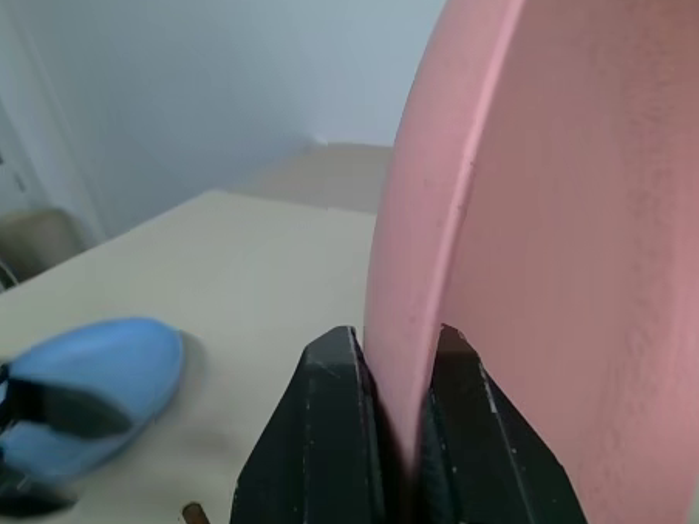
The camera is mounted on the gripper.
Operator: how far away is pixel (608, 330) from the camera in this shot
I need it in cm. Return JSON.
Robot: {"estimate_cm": 18.3}
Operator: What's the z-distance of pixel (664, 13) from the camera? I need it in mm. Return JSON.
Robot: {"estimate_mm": 161}
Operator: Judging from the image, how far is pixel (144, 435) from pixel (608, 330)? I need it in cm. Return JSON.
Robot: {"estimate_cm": 32.8}
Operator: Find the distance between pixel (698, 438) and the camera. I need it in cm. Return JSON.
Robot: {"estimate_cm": 19.4}
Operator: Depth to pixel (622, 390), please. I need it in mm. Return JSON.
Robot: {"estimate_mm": 188}
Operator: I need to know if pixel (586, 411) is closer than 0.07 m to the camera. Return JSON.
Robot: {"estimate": false}
